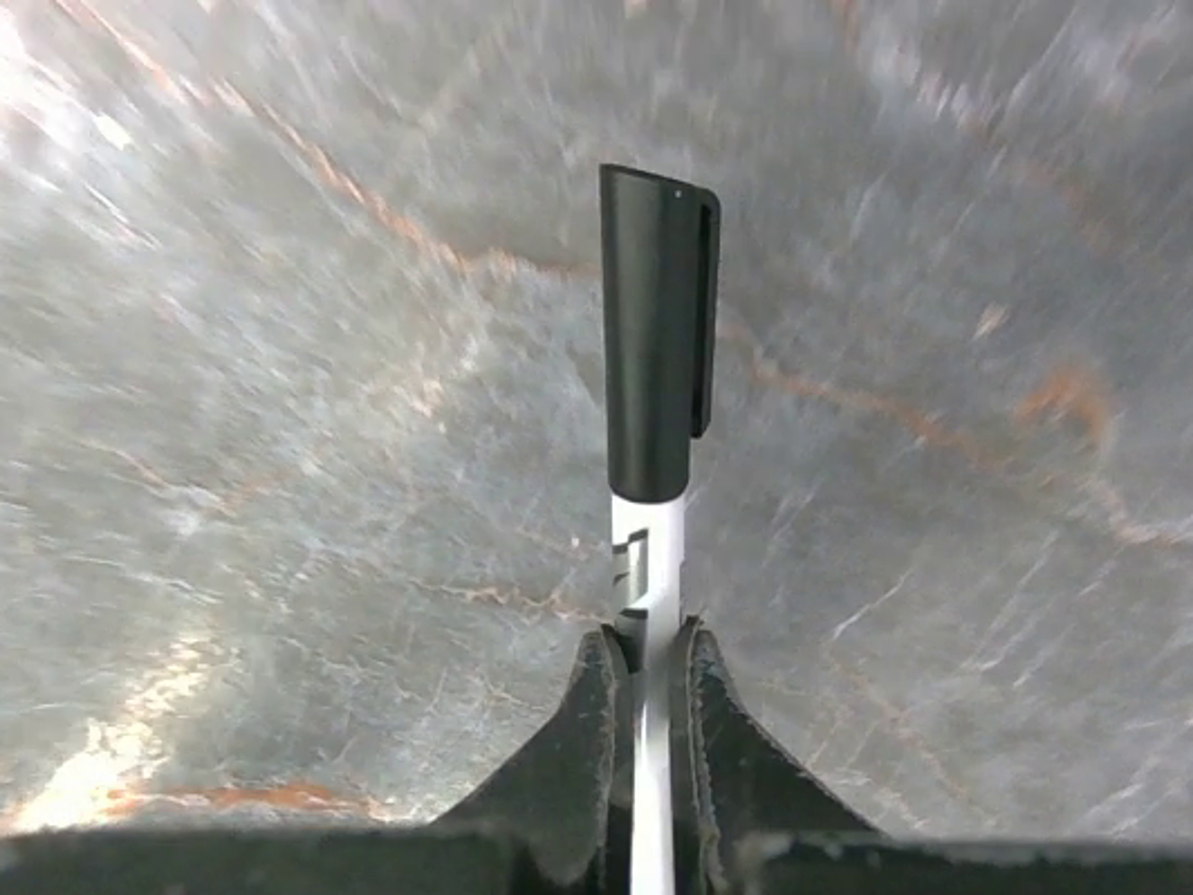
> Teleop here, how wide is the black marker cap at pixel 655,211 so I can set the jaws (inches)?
0.5 inches
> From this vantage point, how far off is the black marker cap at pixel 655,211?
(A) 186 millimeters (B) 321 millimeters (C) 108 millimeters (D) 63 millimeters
C
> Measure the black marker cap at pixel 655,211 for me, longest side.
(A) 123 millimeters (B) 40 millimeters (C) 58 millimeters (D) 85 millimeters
B
